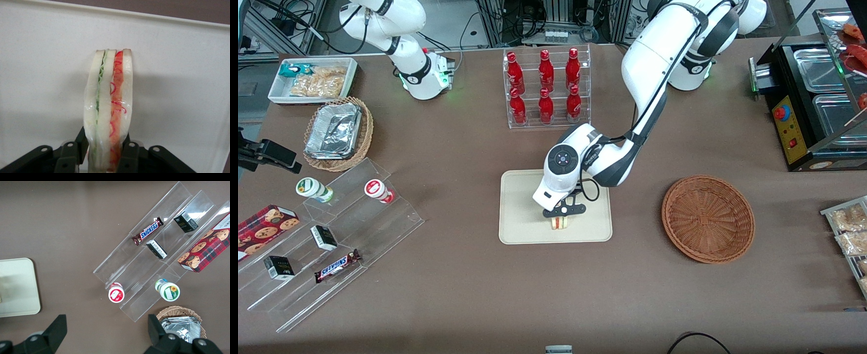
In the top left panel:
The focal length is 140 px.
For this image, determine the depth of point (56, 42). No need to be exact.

7 in

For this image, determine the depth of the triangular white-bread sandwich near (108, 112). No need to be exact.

5 in

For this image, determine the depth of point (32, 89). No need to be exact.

8 in

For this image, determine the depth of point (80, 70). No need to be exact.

8 in

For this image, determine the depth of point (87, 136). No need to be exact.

5 in

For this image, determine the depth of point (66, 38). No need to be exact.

7 in

